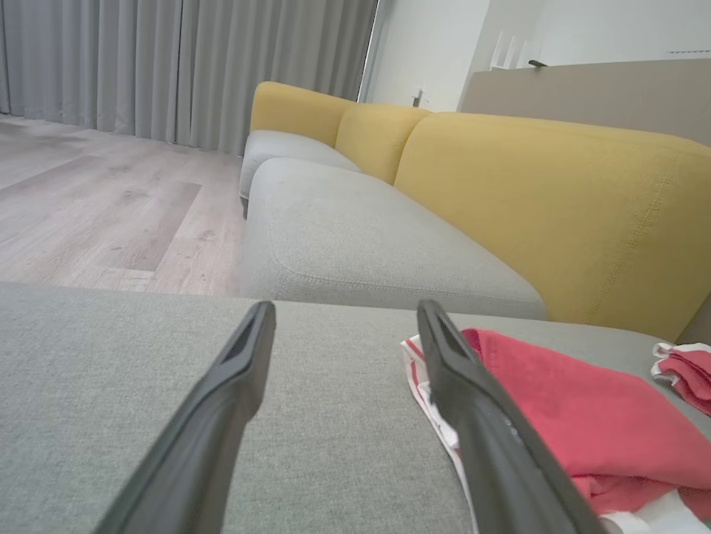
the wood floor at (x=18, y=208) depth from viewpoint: 1250 mm
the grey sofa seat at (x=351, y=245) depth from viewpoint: 635 mm
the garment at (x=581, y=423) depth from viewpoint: 227 mm
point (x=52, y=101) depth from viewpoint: 2812 mm
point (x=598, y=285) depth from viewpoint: 679 mm
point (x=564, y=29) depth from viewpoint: 1556 mm
